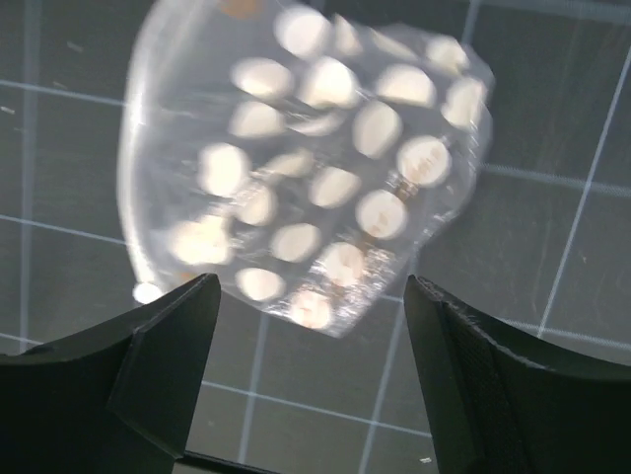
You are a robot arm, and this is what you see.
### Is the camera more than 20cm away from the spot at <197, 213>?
Yes.

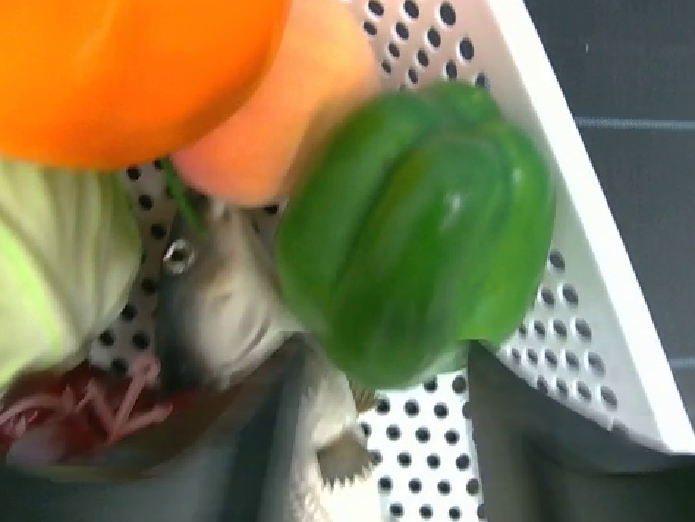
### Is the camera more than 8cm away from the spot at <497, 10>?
Yes.

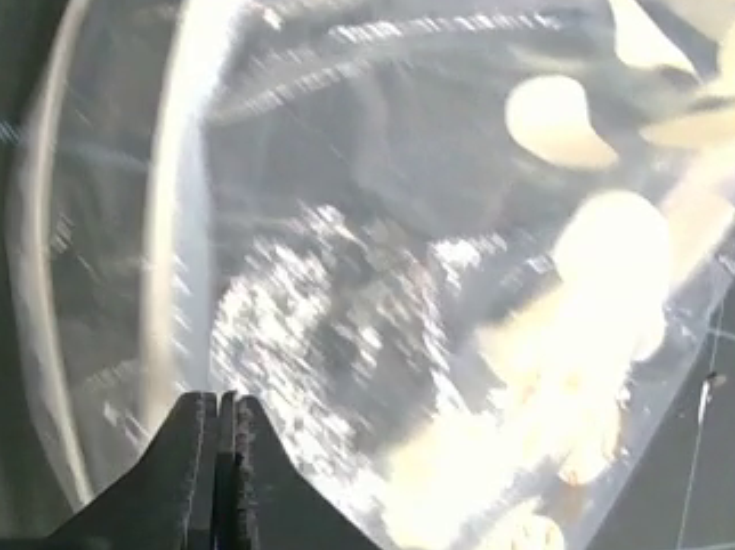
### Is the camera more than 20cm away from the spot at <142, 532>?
No.

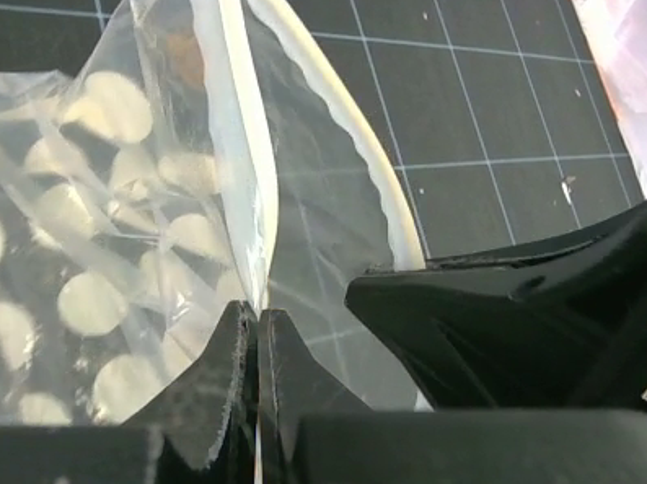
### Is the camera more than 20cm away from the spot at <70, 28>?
Yes.

